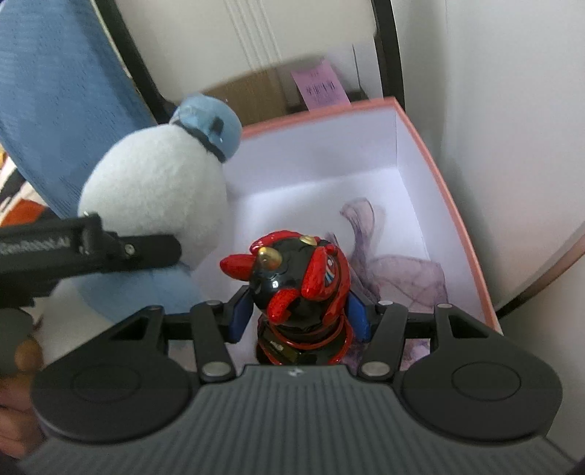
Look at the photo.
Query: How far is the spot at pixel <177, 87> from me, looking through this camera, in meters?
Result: 0.286
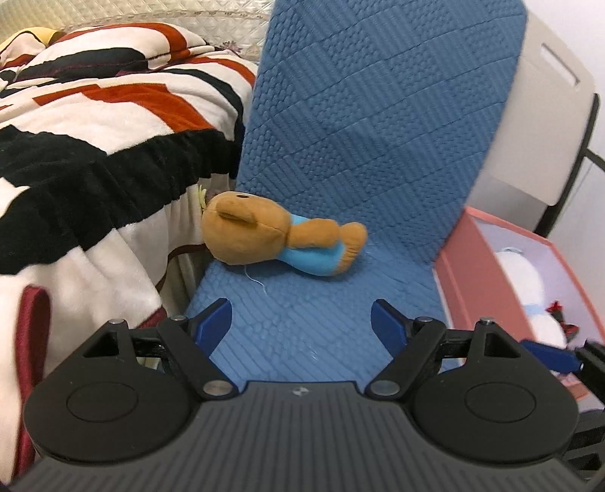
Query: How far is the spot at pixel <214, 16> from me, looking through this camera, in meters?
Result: 0.710
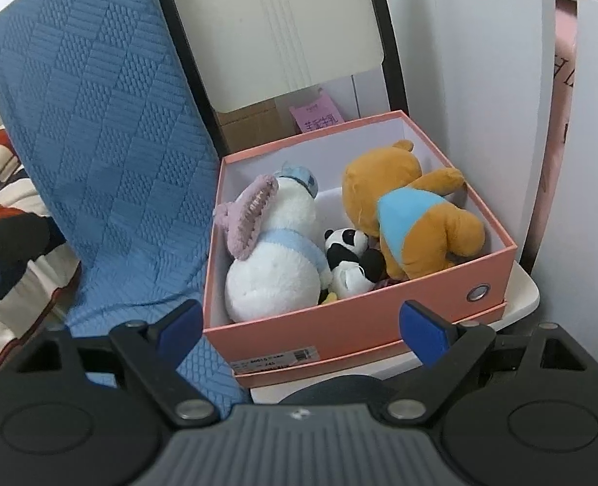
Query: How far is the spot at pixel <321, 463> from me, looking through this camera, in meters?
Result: 0.047
